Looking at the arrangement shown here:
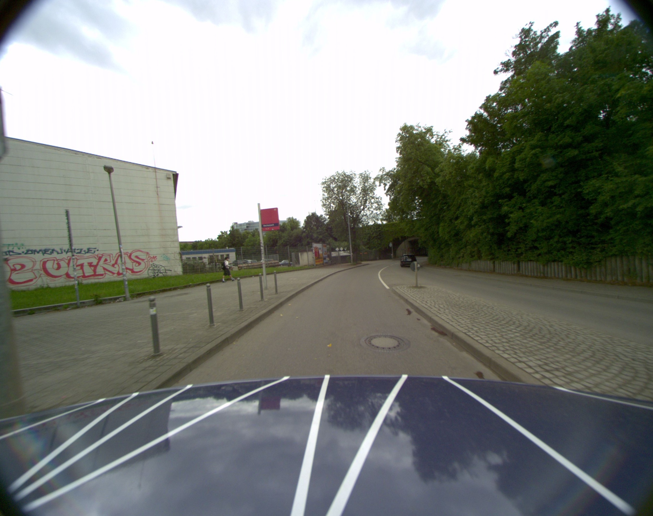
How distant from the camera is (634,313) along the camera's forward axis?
570 cm

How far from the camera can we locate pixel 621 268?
8646mm

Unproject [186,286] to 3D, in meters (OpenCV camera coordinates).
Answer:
(-8.62, 1.56, 13.94)

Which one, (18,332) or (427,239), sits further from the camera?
(427,239)

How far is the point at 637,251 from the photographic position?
26.8ft

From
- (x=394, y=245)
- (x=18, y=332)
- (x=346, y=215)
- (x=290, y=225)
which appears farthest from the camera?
(x=290, y=225)

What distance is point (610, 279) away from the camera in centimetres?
899

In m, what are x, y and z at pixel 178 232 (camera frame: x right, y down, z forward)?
(-12.37, -2.29, 18.98)

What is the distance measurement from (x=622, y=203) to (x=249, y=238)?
7121 centimetres

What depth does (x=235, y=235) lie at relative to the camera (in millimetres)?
76100

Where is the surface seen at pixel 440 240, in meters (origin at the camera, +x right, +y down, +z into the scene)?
(11.72, -2.03, 23.90)

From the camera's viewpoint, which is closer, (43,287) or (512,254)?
(512,254)

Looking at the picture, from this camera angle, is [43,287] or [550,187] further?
[43,287]

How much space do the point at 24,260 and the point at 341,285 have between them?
19.9 meters

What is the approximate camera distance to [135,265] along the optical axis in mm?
17419

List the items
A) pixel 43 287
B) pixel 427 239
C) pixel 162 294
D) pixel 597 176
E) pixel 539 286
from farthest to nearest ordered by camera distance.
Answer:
pixel 427 239 > pixel 43 287 > pixel 162 294 > pixel 539 286 > pixel 597 176

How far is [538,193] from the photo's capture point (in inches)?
419

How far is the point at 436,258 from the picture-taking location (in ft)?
84.6

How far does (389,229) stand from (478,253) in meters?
33.7

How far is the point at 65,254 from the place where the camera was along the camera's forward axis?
15.4 meters

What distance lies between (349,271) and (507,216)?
1341 centimetres

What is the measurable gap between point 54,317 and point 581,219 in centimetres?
2138

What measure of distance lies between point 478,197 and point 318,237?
41.3m
